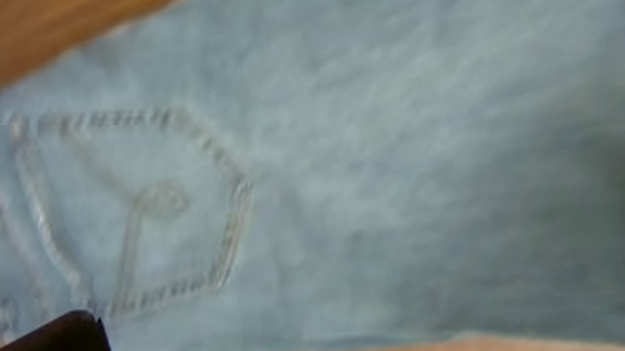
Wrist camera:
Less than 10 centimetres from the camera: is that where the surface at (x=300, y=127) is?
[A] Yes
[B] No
[B] No
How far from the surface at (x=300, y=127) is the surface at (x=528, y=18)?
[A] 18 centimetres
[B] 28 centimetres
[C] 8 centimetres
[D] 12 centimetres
[D] 12 centimetres
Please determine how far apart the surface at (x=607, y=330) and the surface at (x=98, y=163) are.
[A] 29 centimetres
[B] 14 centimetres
[A] 29 centimetres
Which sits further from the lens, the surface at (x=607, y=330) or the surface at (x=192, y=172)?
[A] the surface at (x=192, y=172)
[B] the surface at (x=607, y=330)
[A] the surface at (x=192, y=172)
